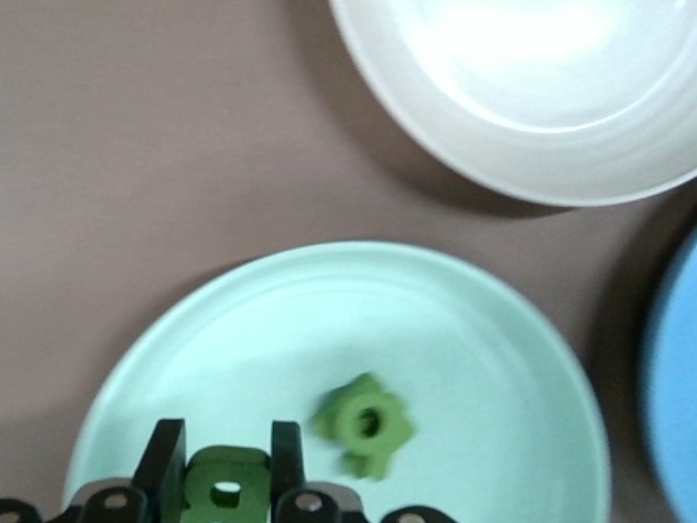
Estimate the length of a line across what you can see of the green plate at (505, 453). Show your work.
Physical size ≈ 17.8 cm
Edges: (131, 349), (605, 447)
Apparent size = √((605 − 131)² + (447 − 349)²) = 484 px
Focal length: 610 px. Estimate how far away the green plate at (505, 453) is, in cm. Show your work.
Distance from the camera = focal length × physical size ÷ apparent size = 610 × 17.8 ÷ 484 = 22.4 cm
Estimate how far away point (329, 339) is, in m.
0.228
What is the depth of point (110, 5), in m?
0.217
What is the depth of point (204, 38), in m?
0.222
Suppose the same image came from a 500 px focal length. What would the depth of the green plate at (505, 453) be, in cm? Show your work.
Distance from the camera = focal length × physical size ÷ apparent size = 500 × 17.8 ÷ 484 = 18.4 cm
